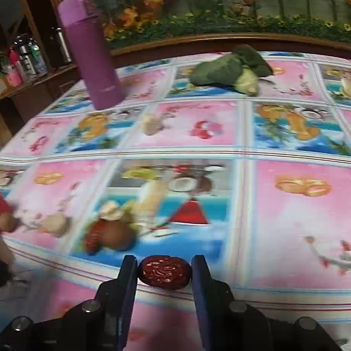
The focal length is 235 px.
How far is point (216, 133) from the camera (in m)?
0.258
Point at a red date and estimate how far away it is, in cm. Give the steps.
Location: (164, 272)
Edges: (161, 289), (168, 255)
Span in the image = √((168 − 161)² + (289 − 255)²) = 35 px
Actual span ≈ 1.8 cm
Depth = focal length × actual span ÷ span in the image = 235 × 1.8 ÷ 35 = 12.1 cm
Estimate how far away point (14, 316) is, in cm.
15.2
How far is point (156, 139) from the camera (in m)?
0.276
